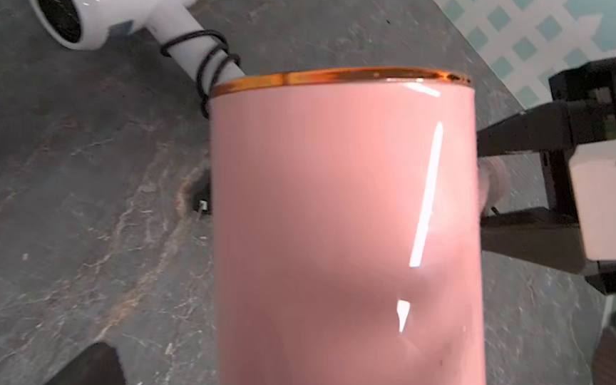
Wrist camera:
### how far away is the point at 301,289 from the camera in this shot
Depth: 4.3 inches.

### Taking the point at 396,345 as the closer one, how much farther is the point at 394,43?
19.5 inches, approximately.

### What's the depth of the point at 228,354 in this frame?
It's 4.9 inches away.

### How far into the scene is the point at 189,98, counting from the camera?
16.7 inches, roughly.

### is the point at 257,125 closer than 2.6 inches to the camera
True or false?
False.

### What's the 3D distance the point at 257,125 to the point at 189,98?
Roughly 13.2 inches.

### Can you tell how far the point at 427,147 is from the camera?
Maybe 4.2 inches.

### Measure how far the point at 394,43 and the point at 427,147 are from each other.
About 21.1 inches, straight-line.

